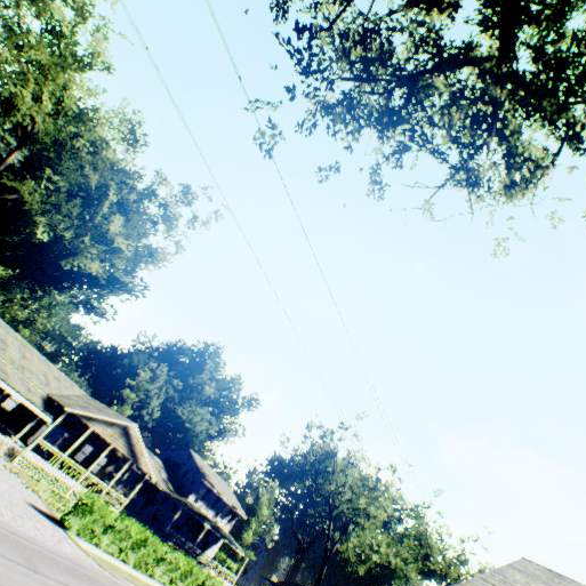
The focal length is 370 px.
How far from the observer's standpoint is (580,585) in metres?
6.73

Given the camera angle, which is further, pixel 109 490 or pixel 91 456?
pixel 91 456

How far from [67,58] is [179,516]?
47.6m

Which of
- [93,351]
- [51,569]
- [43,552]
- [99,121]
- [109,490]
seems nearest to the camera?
[51,569]

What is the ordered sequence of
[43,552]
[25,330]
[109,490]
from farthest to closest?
[25,330]
[109,490]
[43,552]

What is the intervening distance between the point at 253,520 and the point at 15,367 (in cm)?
6163

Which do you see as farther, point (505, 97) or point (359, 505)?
point (359, 505)

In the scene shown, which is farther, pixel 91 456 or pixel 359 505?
pixel 359 505

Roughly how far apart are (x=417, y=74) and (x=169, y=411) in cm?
6798

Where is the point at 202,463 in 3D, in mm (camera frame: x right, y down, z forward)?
(-12535, 23931, 52256)

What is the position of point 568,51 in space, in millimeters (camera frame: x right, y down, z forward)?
(4874, -4257, 6197)

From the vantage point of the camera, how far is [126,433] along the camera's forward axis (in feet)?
106

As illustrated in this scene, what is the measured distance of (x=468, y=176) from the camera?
1133cm

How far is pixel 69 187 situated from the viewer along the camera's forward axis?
49898 millimetres

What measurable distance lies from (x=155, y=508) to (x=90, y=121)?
41341 mm

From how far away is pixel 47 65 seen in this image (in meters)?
20.3

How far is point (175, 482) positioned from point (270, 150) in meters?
49.5

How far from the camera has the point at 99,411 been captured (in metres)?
31.4

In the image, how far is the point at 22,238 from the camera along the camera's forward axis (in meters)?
51.2

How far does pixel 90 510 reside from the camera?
67.2 feet

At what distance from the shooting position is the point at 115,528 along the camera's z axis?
2189cm

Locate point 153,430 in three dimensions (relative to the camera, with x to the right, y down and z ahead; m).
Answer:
(-23.87, 23.66, 64.53)

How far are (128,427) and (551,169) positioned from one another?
113 feet
